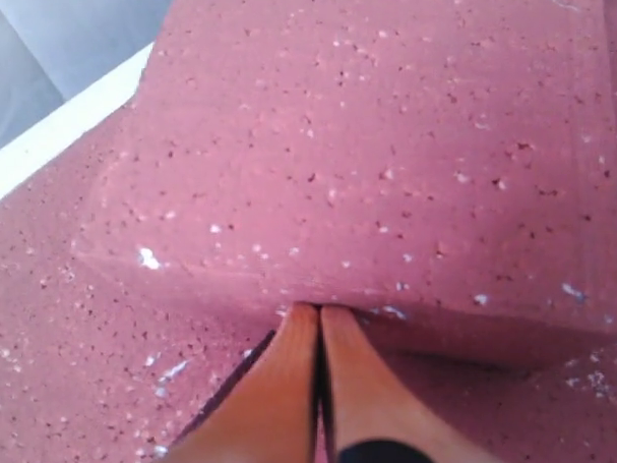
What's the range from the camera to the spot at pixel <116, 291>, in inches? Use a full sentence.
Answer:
From the viewpoint of this photo, the spot at pixel <116, 291> is 7.1 inches away.
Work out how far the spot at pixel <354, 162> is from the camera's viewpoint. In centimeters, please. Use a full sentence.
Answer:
Seen from the camera, the spot at pixel <354, 162> lies at a depth of 11.4 centimeters.
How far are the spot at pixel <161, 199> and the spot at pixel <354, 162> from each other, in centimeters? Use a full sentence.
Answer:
Measured point to point, the spot at pixel <161, 199> and the spot at pixel <354, 162> are 4.6 centimeters apart.
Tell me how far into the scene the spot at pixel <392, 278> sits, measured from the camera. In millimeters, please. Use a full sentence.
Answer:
The distance from the camera to the spot at pixel <392, 278> is 103 millimeters.
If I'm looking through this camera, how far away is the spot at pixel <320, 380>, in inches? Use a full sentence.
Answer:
Relative to the camera, the spot at pixel <320, 380> sits at a depth of 4.0 inches.
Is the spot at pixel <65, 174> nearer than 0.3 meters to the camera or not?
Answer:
yes
